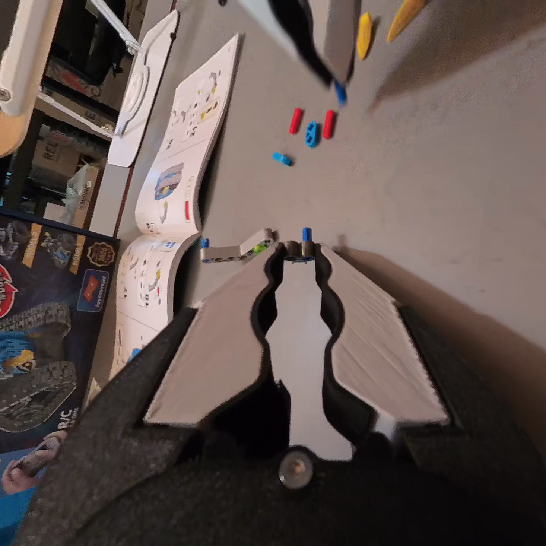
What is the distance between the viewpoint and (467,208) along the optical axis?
0.108 metres

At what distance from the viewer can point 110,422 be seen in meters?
0.066

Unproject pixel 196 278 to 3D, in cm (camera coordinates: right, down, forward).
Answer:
(-6.1, 0.5, 25.5)

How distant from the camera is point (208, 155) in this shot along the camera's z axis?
0.856 ft

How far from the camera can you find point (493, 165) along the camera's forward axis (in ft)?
0.342

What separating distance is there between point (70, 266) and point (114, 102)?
10.723ft

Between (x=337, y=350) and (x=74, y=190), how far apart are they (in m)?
4.338

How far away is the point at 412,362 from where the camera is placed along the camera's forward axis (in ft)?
0.239

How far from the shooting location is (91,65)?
215.7cm

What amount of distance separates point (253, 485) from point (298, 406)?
0.107 meters

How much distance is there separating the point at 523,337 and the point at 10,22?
0.513m

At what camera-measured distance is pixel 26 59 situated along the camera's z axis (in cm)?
34.2

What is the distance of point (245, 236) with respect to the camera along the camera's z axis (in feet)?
0.702

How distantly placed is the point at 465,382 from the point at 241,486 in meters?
0.054

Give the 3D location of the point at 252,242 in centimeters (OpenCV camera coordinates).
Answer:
(-1.1, -1.9, 19.3)

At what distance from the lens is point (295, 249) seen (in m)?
0.141

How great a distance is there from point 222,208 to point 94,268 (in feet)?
0.813

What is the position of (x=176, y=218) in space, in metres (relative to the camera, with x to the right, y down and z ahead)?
(-0.084, -0.049, 0.280)
